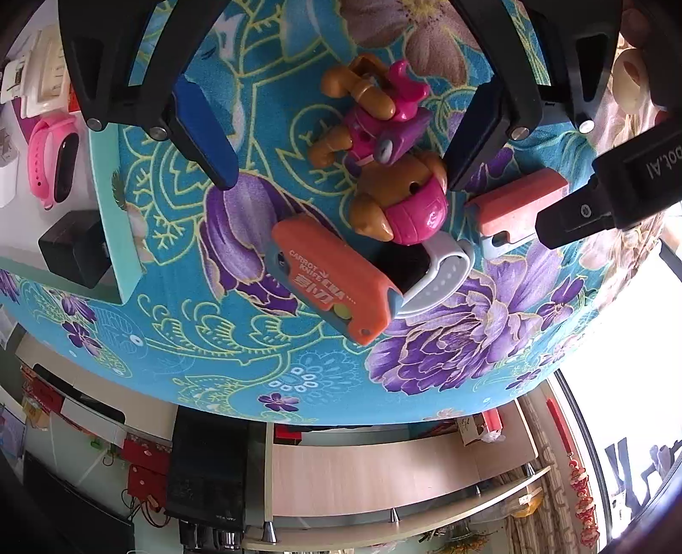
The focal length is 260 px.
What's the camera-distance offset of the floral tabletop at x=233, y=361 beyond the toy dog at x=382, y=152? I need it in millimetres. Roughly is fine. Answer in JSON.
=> {"estimate_mm": 112}
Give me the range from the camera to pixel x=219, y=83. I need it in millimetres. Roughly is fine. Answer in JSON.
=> {"estimate_mm": 86}
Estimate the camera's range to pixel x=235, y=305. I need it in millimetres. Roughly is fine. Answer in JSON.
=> {"estimate_mm": 164}
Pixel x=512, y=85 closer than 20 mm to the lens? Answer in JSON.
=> {"estimate": false}
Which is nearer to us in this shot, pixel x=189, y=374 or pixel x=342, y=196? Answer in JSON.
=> {"estimate": "pixel x=342, y=196"}
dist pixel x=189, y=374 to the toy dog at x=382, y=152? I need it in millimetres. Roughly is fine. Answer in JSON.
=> {"estimate_mm": 252}
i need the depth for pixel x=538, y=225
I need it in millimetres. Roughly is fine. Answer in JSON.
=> {"estimate_mm": 99}
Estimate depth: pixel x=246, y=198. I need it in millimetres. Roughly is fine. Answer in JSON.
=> {"estimate_mm": 124}
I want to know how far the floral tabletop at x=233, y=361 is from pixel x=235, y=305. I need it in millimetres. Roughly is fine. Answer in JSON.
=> {"estimate_mm": 68}
